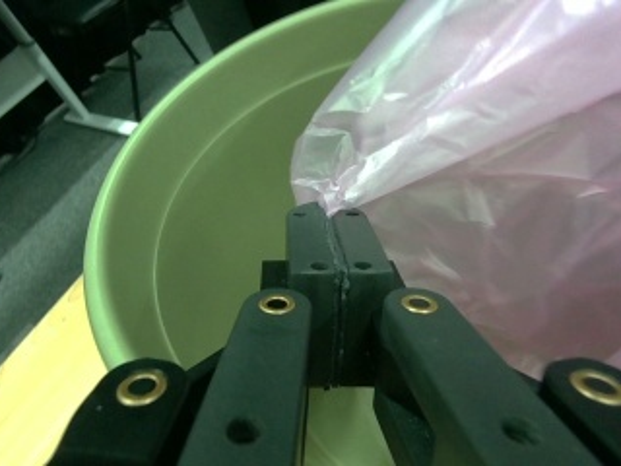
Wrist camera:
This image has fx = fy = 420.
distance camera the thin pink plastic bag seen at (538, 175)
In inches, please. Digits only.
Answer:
5.0
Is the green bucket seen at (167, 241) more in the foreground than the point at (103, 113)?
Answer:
yes
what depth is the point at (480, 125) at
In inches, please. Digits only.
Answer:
4.9
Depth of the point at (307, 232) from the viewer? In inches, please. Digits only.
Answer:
4.2
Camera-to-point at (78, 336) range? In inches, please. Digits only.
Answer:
14.3
